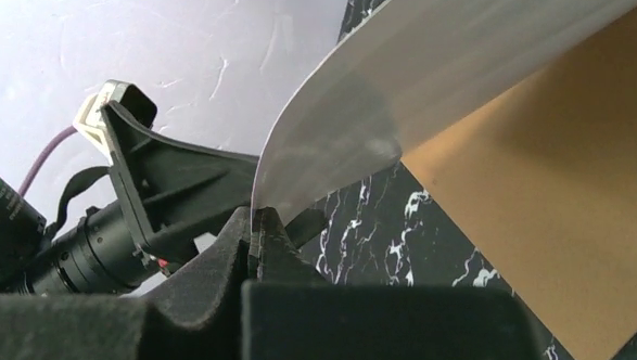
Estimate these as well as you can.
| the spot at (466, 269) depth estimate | 0.39 m |
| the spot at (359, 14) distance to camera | 0.59 m |
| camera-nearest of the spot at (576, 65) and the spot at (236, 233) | the spot at (236, 233) |
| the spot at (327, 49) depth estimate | 0.67 m |
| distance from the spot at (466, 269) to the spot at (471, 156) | 0.09 m |
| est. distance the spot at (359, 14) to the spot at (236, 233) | 0.53 m |
